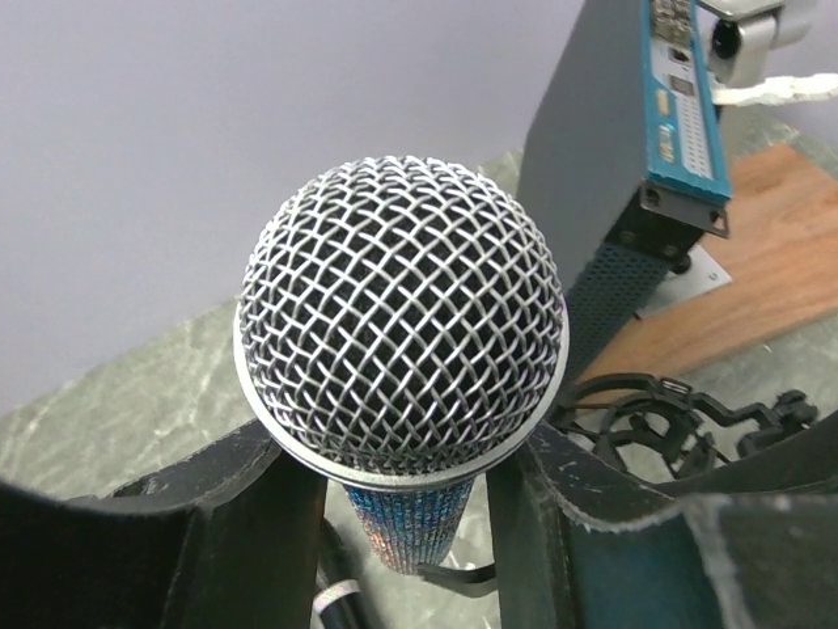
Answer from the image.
Compute the depth of the glitter-handled microphone in camera coordinates. No need to be exact. Spell it out.
=> eight centimetres
Could you tell me the width of the glitter-handled microphone? No need to be exact. Spell it out.
=> five centimetres
